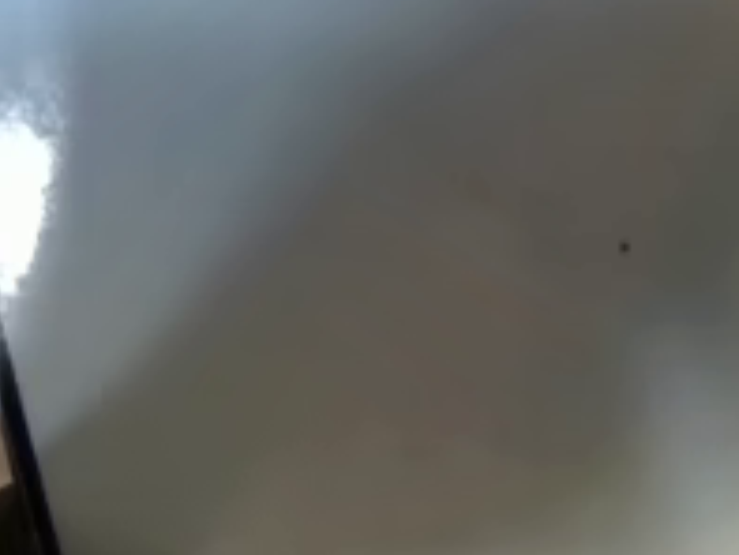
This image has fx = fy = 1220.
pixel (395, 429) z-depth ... 8.6 centimeters
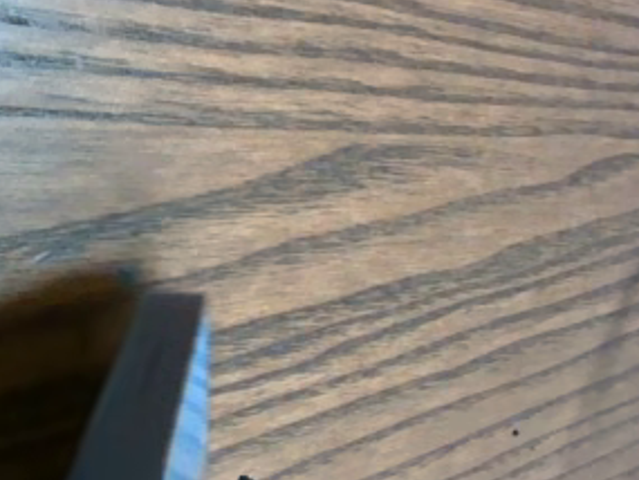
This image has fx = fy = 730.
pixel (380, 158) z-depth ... 12.3 centimeters
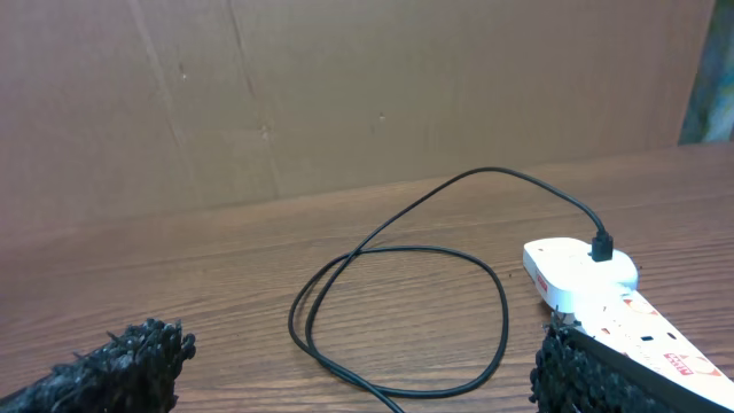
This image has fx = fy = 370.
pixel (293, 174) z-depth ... 63.5 centimeters
